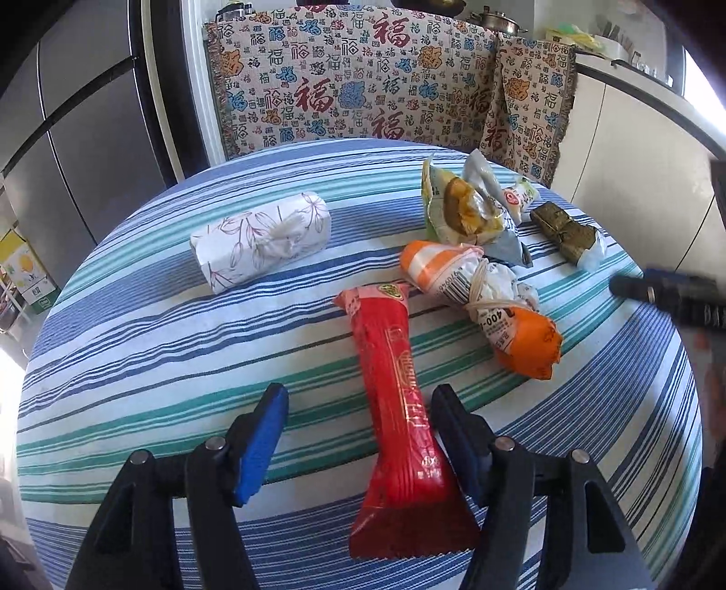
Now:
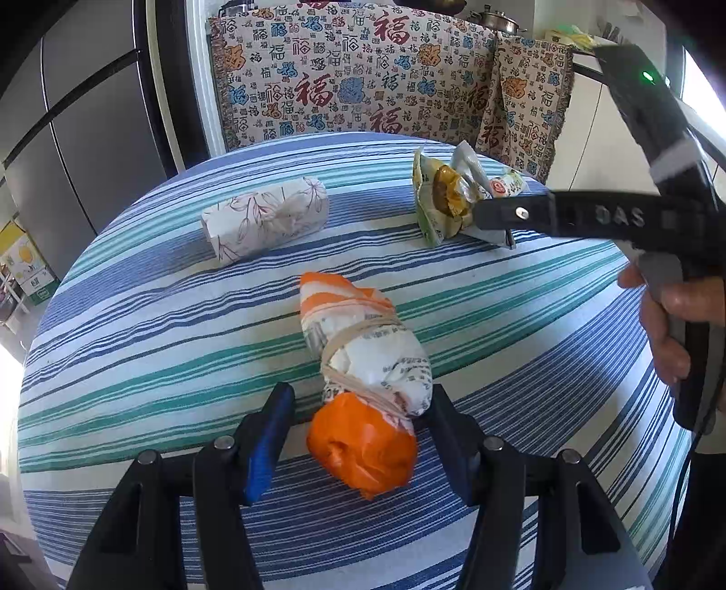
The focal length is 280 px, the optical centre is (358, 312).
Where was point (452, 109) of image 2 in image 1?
[454, 112]
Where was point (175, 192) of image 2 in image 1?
[171, 206]
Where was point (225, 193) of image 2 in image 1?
[222, 206]
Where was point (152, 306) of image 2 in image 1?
[144, 337]
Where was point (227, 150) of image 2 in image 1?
[227, 158]
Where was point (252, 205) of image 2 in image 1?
[244, 227]
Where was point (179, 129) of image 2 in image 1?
[178, 137]
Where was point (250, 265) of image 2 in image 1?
[246, 292]
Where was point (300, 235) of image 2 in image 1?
[299, 257]
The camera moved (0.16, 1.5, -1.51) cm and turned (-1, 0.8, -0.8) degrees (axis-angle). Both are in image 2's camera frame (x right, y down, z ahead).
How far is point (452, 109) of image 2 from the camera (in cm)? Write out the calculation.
In image 1: (454, 112)
Lens distortion: too large to triangulate
Depth ≈ 77.5 cm
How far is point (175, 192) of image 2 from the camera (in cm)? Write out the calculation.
In image 1: (171, 206)
Lens distortion: too large to triangulate
Depth ≈ 25.7 cm
